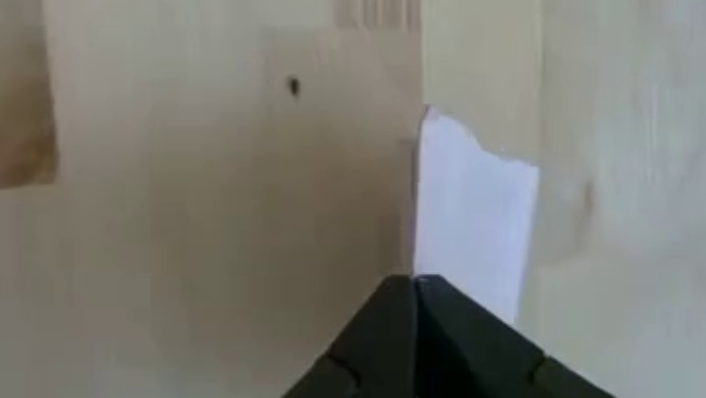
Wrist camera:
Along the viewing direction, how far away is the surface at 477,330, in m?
0.081 meters.

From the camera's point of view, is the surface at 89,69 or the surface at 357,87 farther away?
The surface at 357,87.

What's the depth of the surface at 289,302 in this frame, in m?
0.179 meters.

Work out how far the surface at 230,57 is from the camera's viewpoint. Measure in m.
0.155 meters.

